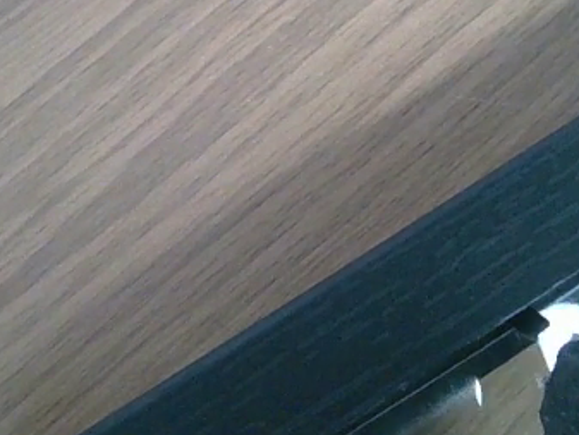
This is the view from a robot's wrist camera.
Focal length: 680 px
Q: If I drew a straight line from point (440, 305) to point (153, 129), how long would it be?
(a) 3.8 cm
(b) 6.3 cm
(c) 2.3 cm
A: (b)
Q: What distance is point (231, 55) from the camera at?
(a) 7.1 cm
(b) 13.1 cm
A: (b)
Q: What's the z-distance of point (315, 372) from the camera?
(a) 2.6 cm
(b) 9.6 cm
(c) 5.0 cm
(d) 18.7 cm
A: (b)
